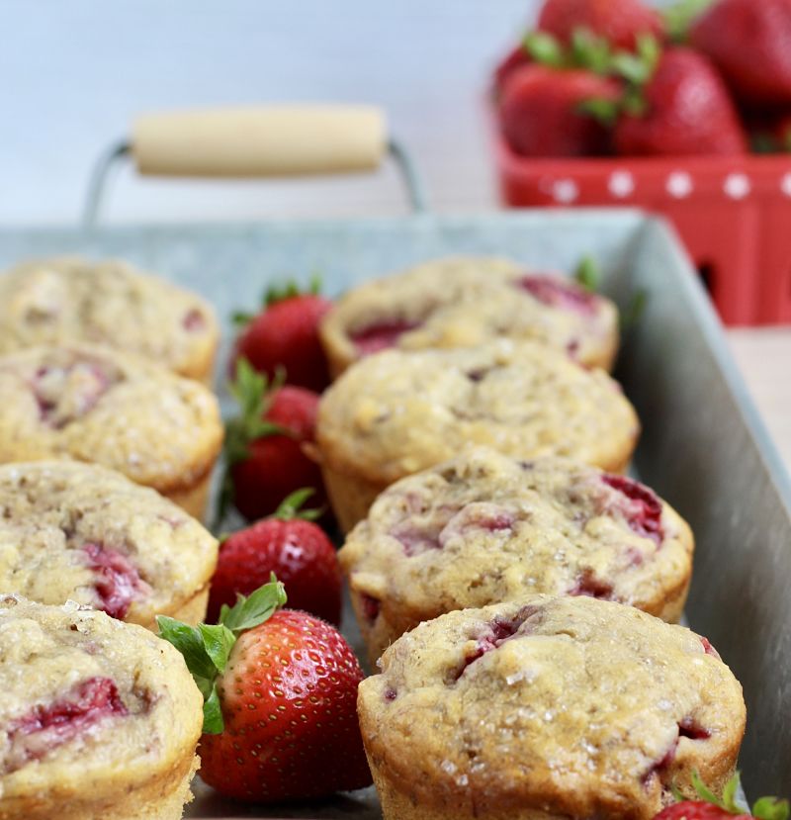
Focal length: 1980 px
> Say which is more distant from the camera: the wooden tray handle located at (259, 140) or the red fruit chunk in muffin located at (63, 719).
The wooden tray handle is deeper.
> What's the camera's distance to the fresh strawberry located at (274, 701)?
The camera is 0.373 metres from the fresh strawberry located at (274, 701).
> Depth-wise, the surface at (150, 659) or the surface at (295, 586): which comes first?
The surface at (150, 659) is nearer the lens.
